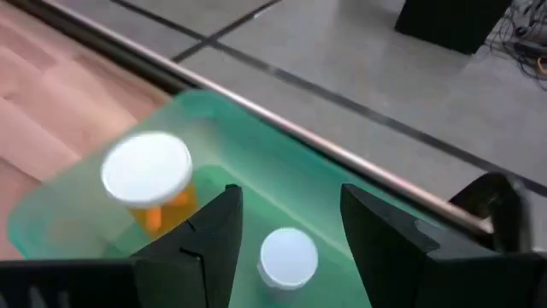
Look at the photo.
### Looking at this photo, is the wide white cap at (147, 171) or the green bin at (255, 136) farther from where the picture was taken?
green bin

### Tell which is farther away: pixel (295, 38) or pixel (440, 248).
pixel (295, 38)

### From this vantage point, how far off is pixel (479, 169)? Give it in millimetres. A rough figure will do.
1316

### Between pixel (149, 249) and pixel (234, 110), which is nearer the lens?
pixel (149, 249)

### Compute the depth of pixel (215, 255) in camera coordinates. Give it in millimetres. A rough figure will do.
70

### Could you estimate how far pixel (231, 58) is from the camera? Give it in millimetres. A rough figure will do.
1747

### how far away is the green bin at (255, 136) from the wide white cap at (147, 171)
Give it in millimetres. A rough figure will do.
71

